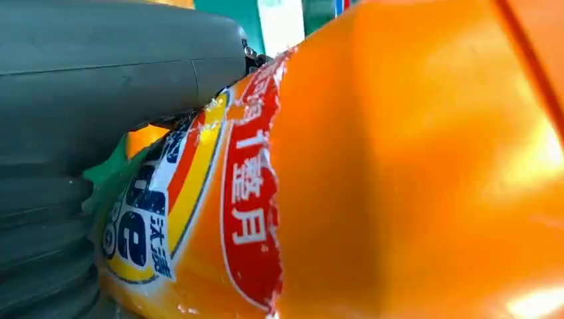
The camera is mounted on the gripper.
Input: Compute the depth of the point at (278, 45) in camera coordinates. Use m. Roughly is fine. Just the number.
Output: 0.88
